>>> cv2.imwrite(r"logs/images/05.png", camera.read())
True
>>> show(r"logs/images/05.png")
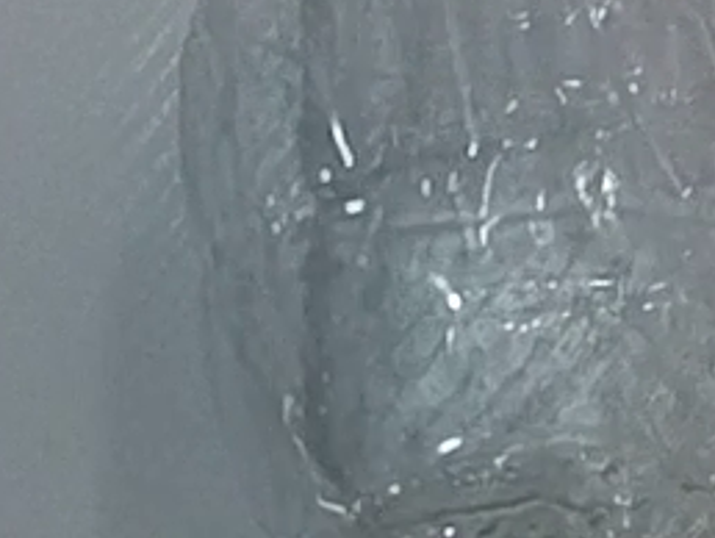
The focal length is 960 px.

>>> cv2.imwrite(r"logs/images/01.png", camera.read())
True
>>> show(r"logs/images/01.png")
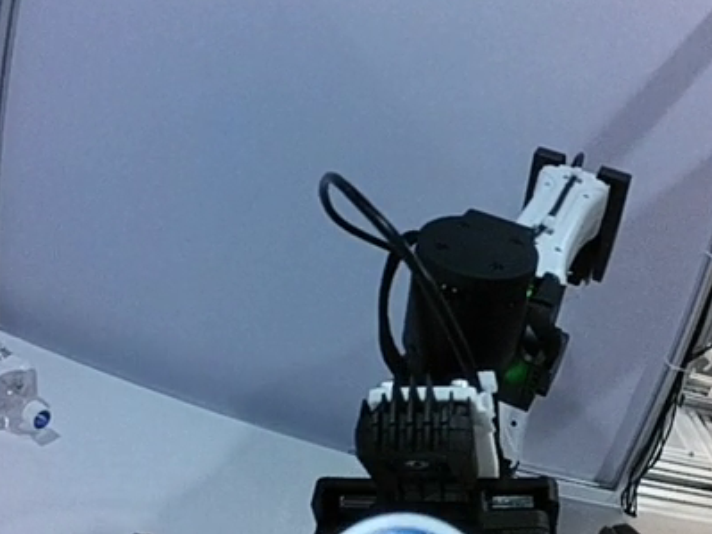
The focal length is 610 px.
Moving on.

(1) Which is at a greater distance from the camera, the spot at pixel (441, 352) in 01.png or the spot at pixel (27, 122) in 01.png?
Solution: The spot at pixel (27, 122) in 01.png
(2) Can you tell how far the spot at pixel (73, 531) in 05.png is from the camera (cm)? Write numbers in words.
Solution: Thirteen centimetres
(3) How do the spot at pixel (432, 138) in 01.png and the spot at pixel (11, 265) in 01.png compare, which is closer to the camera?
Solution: The spot at pixel (432, 138) in 01.png
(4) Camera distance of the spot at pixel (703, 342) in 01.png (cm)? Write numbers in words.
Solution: Sixty-eight centimetres
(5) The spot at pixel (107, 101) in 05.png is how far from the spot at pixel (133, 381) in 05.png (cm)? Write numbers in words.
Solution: Five centimetres
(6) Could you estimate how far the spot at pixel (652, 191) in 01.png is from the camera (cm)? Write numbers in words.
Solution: Sixty-seven centimetres
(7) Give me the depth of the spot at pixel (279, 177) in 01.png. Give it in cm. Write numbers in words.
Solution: Seventy-three centimetres
